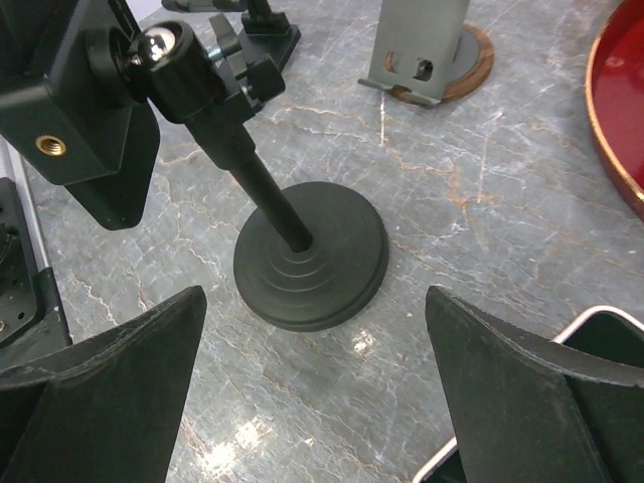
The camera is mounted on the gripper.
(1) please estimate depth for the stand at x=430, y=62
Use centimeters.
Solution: 30.0 cm
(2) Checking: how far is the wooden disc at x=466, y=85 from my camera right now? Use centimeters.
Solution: 30.8 cm
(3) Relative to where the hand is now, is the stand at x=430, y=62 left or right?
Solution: right
